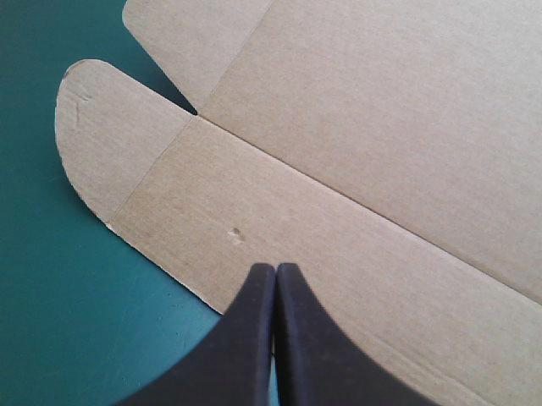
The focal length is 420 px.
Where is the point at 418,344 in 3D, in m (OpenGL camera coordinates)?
(0.083, -0.091, -0.236)

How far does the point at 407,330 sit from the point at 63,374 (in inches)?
7.61

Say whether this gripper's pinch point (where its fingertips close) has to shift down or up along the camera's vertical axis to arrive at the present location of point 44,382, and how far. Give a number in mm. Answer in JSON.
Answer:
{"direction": "down", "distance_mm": 77}

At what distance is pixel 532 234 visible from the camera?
0.27m

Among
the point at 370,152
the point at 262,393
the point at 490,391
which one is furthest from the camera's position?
the point at 370,152

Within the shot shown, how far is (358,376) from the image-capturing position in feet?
0.22

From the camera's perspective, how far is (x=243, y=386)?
0.207 ft

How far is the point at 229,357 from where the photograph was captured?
0.07 meters

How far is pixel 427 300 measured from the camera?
25.0 centimetres

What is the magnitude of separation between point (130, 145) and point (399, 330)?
0.23 m

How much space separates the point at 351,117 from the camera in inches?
12.74

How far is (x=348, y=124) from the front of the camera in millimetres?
321

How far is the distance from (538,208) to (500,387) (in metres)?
0.12

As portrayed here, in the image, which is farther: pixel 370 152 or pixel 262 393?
pixel 370 152

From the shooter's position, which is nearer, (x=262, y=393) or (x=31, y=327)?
(x=262, y=393)

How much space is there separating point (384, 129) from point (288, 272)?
0.23 meters

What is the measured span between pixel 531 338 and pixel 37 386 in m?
0.27

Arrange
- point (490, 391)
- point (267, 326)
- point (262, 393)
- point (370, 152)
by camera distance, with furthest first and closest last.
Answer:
point (370, 152)
point (490, 391)
point (267, 326)
point (262, 393)

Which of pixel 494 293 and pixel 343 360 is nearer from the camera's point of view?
pixel 343 360

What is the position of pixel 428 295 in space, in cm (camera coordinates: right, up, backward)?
(9.5, -6.7, -25.1)

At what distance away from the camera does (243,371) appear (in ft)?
0.22

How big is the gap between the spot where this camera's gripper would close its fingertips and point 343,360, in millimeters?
51

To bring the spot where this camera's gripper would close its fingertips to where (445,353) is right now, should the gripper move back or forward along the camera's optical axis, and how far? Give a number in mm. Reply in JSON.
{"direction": "forward", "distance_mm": 111}

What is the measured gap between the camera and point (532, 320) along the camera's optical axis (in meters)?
0.24

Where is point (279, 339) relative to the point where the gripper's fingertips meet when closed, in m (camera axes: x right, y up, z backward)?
(0.001, -0.004, 0.025)

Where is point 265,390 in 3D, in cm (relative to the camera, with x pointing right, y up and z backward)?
(-0.1, -3.1, -6.3)
